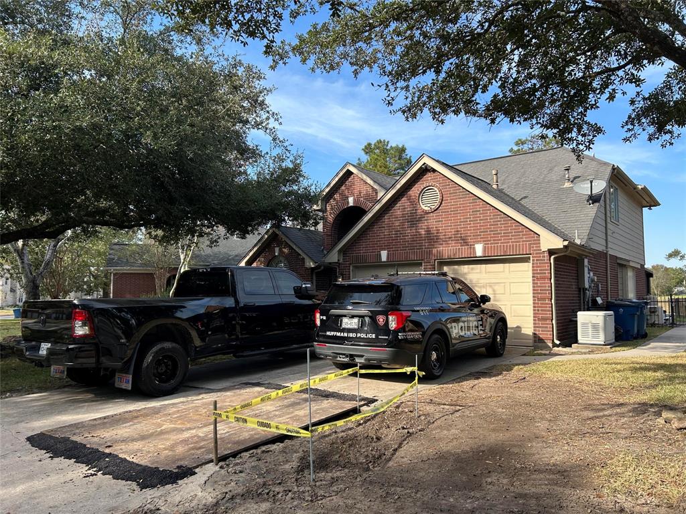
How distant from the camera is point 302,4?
21.5 feet

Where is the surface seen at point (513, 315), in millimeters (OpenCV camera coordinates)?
(4389, 1509, 12578)

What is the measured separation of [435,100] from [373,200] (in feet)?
30.7

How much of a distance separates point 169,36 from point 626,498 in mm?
13792

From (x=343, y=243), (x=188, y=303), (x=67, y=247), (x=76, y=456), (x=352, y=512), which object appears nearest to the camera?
(x=352, y=512)

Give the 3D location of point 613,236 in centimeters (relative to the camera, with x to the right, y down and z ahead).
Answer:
(890, -67, 1605)

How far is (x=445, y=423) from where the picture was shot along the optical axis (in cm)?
550

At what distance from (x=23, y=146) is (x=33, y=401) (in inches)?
158

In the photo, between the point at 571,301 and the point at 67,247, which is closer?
the point at 571,301

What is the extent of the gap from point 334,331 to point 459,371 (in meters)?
2.60

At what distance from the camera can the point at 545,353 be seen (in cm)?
1108

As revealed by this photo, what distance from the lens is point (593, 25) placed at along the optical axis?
6.80 m

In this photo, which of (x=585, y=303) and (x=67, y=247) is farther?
(x=67, y=247)

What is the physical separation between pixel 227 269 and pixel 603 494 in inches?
262

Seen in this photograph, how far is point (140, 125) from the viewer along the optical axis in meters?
9.07

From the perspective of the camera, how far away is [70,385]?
812 centimetres

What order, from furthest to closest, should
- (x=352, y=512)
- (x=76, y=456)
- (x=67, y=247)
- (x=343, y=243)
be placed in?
(x=67, y=247) > (x=343, y=243) > (x=76, y=456) > (x=352, y=512)

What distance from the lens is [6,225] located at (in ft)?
36.9

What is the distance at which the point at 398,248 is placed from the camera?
569 inches

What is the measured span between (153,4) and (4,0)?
6521 millimetres

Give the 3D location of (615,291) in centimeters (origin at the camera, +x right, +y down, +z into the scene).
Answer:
(923, 117, 1652)

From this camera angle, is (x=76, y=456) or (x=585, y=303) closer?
(x=76, y=456)

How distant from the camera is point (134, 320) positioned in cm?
675
